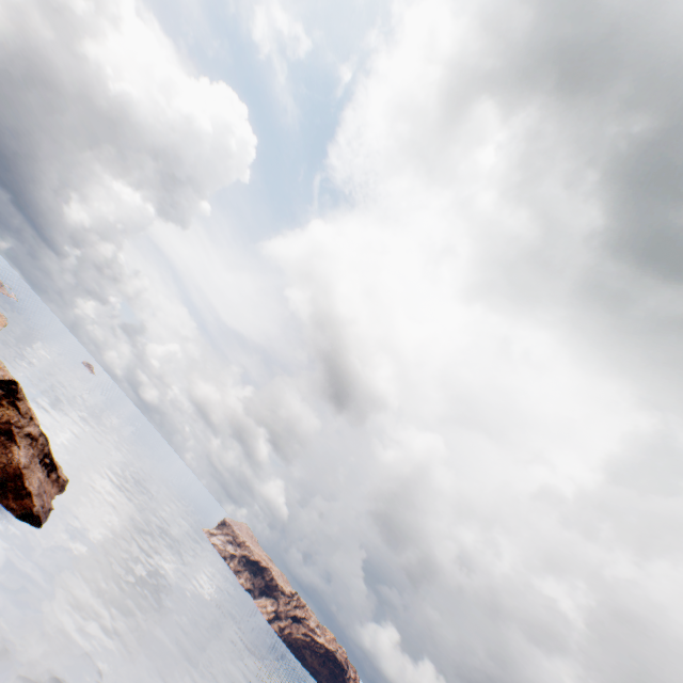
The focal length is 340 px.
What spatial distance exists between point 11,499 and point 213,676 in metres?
49.7

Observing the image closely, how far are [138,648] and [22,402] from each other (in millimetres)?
40738

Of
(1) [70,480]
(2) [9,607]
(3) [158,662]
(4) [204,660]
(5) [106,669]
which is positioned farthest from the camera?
(1) [70,480]

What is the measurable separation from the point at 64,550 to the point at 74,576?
16.7ft

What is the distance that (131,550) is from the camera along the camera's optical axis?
74688mm

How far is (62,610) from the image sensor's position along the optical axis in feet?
138

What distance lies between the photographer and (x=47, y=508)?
54781mm

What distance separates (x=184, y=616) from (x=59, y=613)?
41119mm

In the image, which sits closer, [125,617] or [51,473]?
[125,617]

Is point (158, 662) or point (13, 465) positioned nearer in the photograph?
point (13, 465)

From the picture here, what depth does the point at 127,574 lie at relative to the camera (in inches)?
2532

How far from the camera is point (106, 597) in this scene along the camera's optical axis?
52594 mm

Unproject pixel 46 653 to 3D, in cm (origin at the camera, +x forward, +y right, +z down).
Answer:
(3534, -3054, 3231)

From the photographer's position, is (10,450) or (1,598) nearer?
(1,598)

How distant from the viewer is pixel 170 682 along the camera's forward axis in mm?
50750

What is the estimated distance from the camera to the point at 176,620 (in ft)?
224

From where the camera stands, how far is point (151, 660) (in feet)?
166

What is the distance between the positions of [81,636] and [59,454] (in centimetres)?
5124

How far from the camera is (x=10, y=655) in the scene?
3167 centimetres

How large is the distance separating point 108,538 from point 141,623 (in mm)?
20108

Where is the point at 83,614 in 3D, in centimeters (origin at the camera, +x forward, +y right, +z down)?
(4503, -3398, 3595)

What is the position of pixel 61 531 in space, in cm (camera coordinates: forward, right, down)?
(5512, -4522, 3075)

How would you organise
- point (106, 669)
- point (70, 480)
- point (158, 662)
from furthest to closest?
point (70, 480) → point (158, 662) → point (106, 669)
